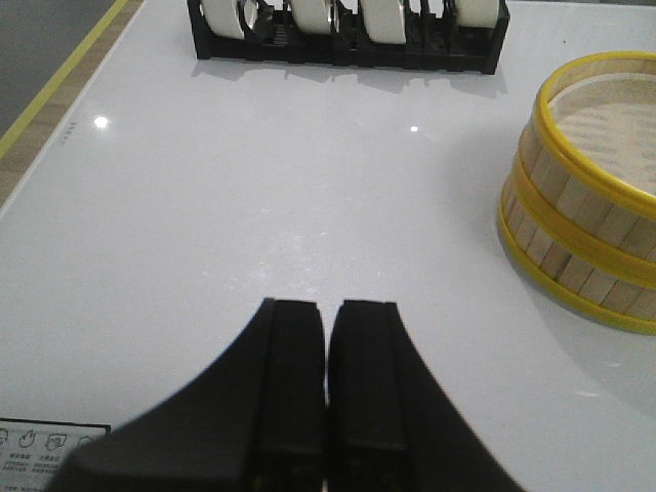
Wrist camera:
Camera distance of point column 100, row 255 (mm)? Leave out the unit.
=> 453
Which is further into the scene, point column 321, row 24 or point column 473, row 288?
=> point column 321, row 24
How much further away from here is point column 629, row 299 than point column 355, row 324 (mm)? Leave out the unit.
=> 280
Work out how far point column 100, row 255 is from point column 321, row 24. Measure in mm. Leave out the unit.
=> 405
